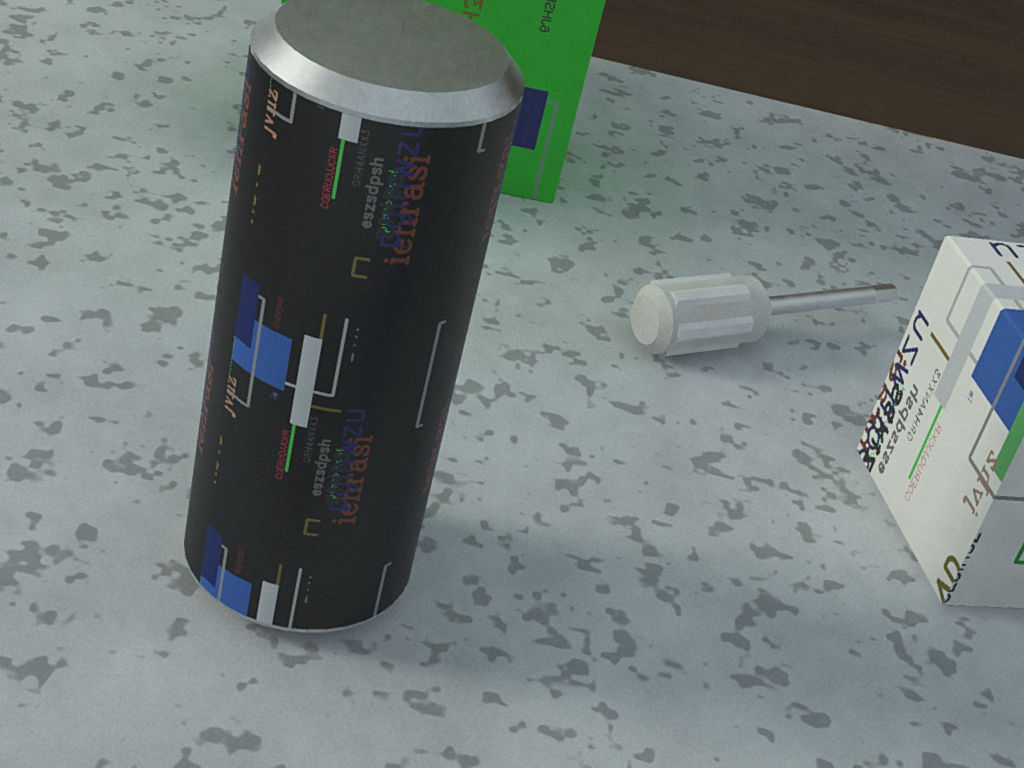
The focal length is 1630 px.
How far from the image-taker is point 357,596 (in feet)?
1.176

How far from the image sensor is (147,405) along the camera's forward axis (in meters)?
0.421

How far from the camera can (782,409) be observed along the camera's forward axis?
19.09 inches

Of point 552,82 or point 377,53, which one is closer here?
point 377,53

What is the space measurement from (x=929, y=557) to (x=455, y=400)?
0.134 metres

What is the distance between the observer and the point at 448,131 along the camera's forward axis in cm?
29.5

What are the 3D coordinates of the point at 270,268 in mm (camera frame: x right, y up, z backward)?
(-46, 22, -313)

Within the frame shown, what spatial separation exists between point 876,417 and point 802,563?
6.1 cm

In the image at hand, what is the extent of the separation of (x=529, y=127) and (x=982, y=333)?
0.189 metres

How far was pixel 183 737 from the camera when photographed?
33.3 centimetres

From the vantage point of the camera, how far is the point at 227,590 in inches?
14.07

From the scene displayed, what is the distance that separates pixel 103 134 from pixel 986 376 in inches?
11.56

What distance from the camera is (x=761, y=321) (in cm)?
49.8

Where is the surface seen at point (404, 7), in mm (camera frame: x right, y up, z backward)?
(-21, 75, -323)

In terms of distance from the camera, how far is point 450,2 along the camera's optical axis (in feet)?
1.711

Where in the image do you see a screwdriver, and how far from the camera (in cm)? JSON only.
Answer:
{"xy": [727, 310], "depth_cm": 49.0}

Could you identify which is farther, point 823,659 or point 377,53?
point 823,659

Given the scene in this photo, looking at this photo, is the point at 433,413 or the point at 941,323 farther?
the point at 941,323
